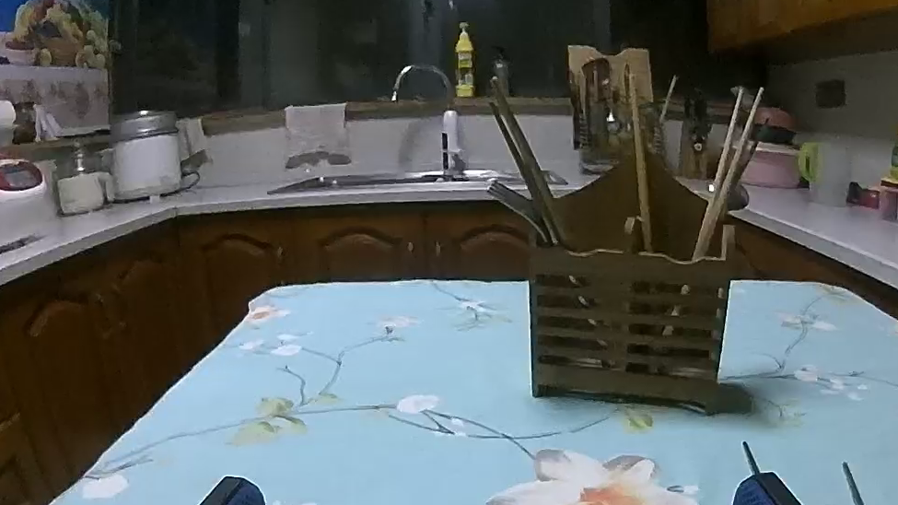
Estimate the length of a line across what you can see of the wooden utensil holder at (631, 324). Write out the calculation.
Physical size ≈ 16.6 cm
Opposite edges: (626, 399), (635, 185)
Size in pixels = √((635 − 626)² + (399 − 185)²) = 214 px
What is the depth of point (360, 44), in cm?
190.9
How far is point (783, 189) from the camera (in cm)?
158.8
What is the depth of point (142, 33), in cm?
183.4
